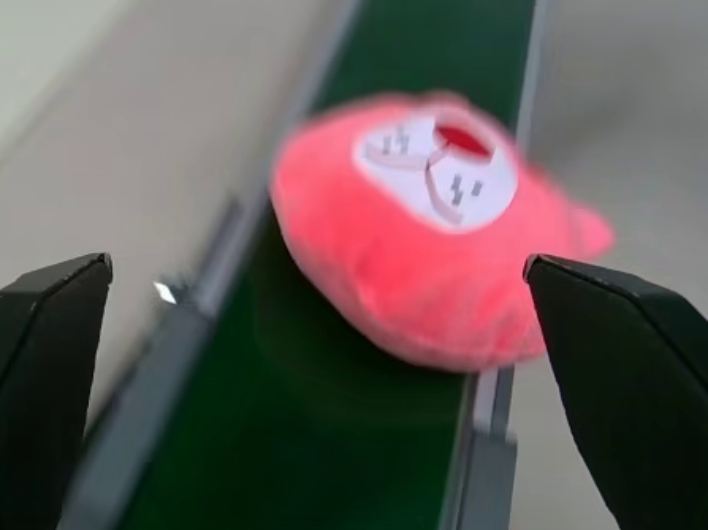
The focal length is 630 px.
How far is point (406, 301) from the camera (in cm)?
16.0
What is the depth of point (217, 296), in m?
0.19
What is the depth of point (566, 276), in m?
0.09
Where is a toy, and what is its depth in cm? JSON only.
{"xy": [433, 227], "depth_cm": 16.0}
